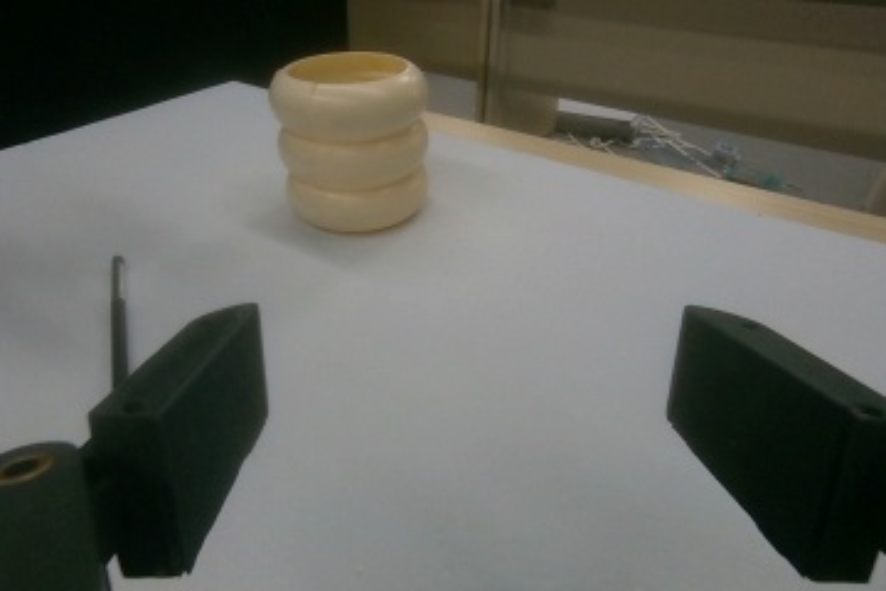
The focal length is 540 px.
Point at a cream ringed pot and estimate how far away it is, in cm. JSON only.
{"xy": [348, 97], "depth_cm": 31.1}
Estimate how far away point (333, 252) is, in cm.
35.0
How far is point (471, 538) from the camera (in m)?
0.197
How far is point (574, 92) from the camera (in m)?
1.578
